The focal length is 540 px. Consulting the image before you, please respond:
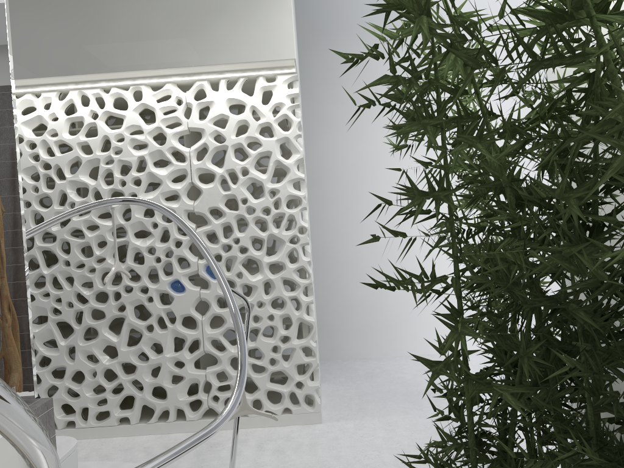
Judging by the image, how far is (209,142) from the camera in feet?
15.7

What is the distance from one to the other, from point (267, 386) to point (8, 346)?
103 inches

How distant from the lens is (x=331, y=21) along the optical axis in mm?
7021

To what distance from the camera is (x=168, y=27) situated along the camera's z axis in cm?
438

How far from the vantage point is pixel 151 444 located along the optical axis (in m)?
4.58

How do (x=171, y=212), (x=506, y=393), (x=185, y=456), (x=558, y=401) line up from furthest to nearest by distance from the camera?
1. (x=185, y=456)
2. (x=171, y=212)
3. (x=558, y=401)
4. (x=506, y=393)

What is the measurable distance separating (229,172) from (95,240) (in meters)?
1.34

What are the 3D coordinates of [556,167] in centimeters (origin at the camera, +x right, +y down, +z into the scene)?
(90, -24, 199)

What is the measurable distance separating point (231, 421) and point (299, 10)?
5.12 m

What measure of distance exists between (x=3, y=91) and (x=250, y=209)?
457 centimetres

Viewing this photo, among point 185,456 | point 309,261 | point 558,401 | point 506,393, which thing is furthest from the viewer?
point 309,261

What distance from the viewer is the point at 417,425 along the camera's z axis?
15.1 ft

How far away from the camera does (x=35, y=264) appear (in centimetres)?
599

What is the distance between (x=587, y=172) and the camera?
6.46ft

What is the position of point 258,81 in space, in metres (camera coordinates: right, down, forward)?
(-0.47, -1.34, 4.78)

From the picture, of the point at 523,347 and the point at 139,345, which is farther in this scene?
the point at 139,345

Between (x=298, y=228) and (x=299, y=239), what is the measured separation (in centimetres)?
10

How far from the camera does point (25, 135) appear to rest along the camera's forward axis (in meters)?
4.80

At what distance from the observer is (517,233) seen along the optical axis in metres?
2.10

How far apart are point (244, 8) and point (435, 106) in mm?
3414

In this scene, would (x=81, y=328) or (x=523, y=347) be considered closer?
(x=523, y=347)

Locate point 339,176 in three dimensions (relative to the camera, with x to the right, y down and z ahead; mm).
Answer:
(361, -750, 7041)

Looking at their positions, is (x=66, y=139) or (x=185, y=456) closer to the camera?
(x=185, y=456)
